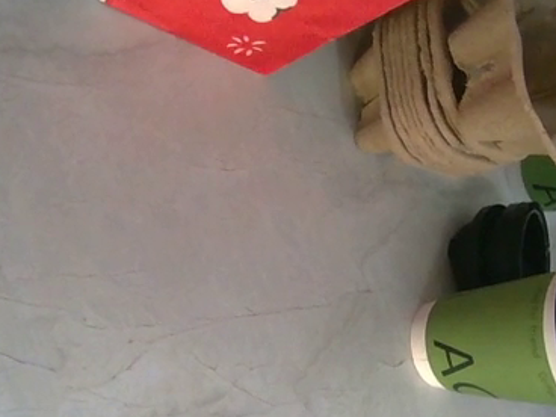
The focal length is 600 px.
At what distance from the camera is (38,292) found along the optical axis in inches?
9.60

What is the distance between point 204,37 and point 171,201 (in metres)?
0.09

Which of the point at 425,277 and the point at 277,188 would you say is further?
the point at 425,277

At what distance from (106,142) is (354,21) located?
138 millimetres

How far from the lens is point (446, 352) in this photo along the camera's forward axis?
1.243 ft

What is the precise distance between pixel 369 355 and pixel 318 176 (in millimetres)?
117

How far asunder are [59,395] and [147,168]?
0.12 m

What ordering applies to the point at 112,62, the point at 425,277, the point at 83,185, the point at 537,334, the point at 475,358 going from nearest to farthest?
the point at 83,185
the point at 112,62
the point at 537,334
the point at 475,358
the point at 425,277

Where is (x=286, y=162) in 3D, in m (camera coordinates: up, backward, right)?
(0.027, -0.360, 0.004)

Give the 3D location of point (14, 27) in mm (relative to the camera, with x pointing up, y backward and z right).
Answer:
(81, -263, -118)

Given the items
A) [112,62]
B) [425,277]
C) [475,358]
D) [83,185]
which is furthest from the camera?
[425,277]

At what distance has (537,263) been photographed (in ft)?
1.52

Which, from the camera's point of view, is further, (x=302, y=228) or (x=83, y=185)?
(x=302, y=228)

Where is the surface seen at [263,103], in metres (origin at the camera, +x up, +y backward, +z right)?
(0.061, -0.358, -0.009)

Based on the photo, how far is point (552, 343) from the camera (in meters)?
0.32

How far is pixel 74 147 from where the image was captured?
0.27 meters

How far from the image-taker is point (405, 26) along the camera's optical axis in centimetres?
36.2

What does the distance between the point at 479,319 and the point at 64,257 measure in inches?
9.72

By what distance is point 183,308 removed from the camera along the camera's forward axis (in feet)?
0.95

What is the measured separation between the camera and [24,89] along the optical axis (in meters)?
0.26

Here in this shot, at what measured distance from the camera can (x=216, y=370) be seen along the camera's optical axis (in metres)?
0.30

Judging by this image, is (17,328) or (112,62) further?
(112,62)

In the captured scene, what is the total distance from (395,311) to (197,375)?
16.2 centimetres
